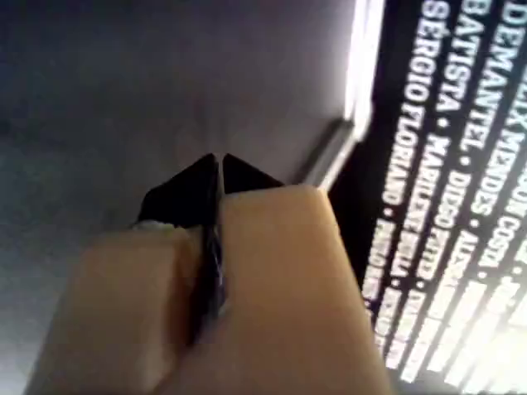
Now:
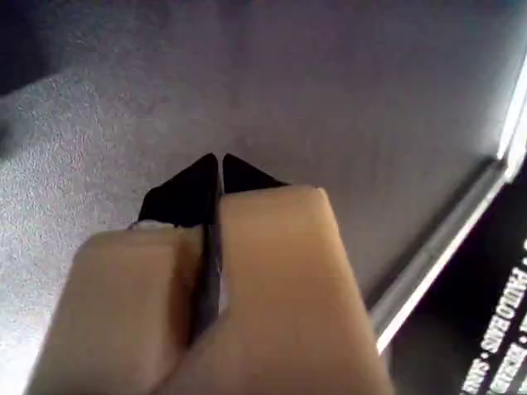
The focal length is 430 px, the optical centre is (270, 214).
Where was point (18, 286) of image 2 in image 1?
out of view
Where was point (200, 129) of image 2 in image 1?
out of view
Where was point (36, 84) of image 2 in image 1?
out of view
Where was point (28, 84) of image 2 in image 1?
out of view
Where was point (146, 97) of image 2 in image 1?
out of view
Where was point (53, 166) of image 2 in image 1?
out of view
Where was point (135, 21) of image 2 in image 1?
out of view
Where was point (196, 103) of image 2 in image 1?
out of view
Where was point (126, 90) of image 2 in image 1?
out of view
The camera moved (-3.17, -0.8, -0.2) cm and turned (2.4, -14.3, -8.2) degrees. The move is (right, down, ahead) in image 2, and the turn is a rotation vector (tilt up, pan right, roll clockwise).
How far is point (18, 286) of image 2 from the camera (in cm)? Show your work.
Same point in image 1: out of view, so can't triangulate
Estimated depth: about 23.9 cm
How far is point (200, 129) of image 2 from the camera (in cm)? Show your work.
Same point in image 1: out of view, so can't triangulate
Estimated depth: about 25.7 cm
